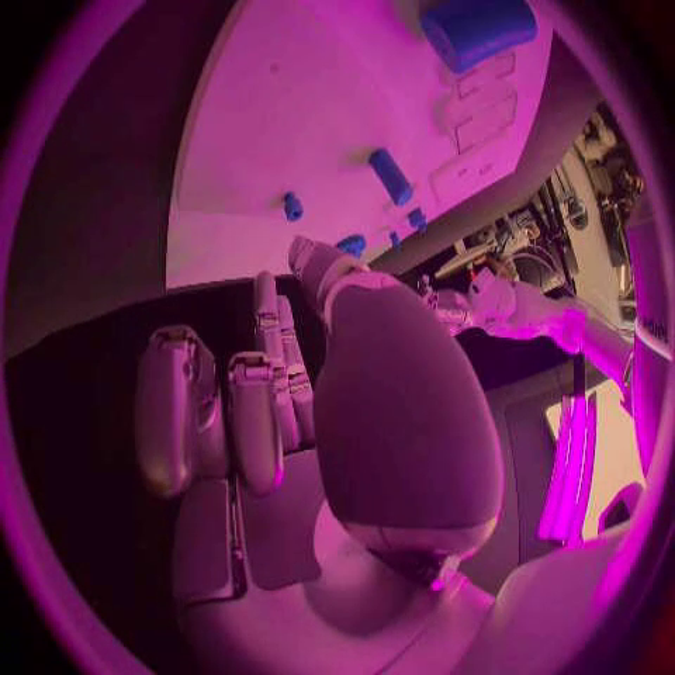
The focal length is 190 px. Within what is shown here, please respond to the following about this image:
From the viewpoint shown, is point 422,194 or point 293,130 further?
point 422,194

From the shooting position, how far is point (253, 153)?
8.6cm

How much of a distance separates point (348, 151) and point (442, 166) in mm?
136

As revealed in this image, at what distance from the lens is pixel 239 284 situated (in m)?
0.246

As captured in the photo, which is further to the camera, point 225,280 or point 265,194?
point 225,280

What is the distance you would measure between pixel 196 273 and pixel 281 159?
0.138 metres

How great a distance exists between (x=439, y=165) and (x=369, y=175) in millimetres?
97

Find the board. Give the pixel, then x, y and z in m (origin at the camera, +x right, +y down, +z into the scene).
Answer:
[308, 127], at (-0.014, -0.098, 0.084)

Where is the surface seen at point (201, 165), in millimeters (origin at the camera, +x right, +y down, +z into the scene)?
(-73, -76, 73)

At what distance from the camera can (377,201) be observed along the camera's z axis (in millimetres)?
196

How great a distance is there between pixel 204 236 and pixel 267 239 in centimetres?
6.7

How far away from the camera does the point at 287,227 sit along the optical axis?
0.577ft

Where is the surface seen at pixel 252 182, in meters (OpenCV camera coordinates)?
(-0.054, -0.084, 0.105)

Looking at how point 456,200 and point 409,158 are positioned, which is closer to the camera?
point 409,158

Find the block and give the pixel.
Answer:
(478,30)

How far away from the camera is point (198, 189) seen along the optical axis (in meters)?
0.085

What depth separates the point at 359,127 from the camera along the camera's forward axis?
0.095m

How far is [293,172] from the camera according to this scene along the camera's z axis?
4.42 inches

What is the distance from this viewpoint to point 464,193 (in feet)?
0.767
